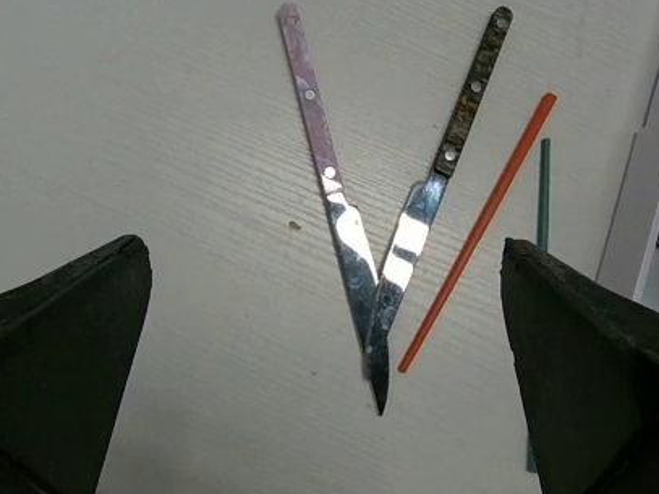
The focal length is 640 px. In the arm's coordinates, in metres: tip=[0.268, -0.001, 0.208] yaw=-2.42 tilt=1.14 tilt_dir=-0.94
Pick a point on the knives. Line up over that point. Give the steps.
Knives: pixel (437, 164)
Spot straight below the gripper: (265, 299)
Error right in the image: about 0.096 m
Error up in the image: about 0.077 m
Image right, in the arm's axes = (cos(yaw), sin(yaw)) = (cos(-2.42), sin(-2.42)) = (-0.751, -0.661)
Image up, in the arm's axes = (-sin(yaw), cos(yaw)) = (0.661, -0.751)
Move = error right * image right + error up * image up = 0.096 * (-0.751, -0.661) + 0.077 * (0.661, -0.751) = (-0.021, -0.121) m
Goal = tip + move = (0.268, -0.001) + (-0.021, -0.121) = (0.247, -0.122) m
Length of the move = sqrt((-0.021)^2 + (-0.121)^2) = 0.123 m
Lined up to begin with (within 0.02 m)? 0.123 >= 0.02, so no
